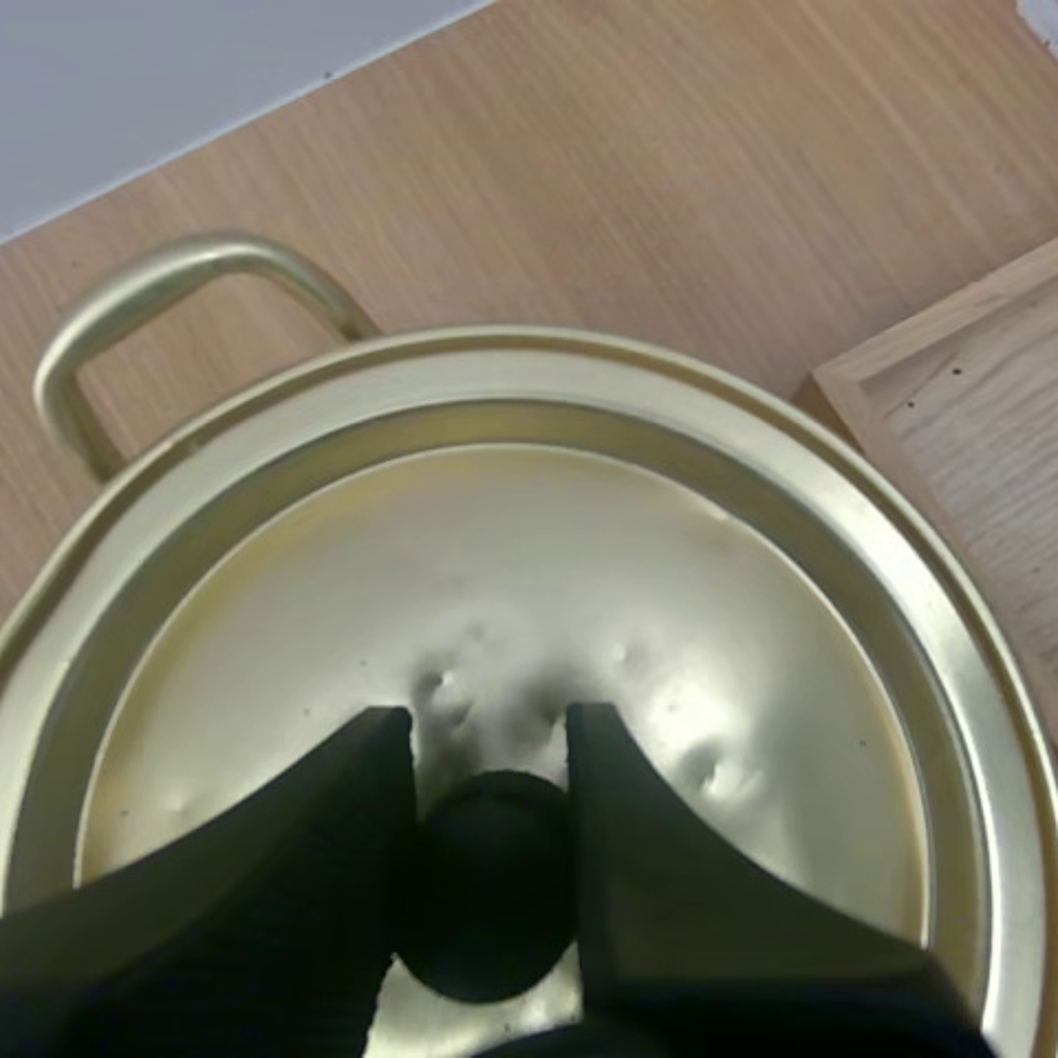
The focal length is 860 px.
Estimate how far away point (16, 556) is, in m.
0.214
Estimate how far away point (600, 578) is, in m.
0.137
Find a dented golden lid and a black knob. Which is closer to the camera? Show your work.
Dented golden lid: pixel (567, 574), depth ~ 13.8 cm
Black knob: pixel (490, 884), depth ~ 10.9 cm
Comparison: 10.9 < 13.8
Closer: black knob
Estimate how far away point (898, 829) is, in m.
0.133
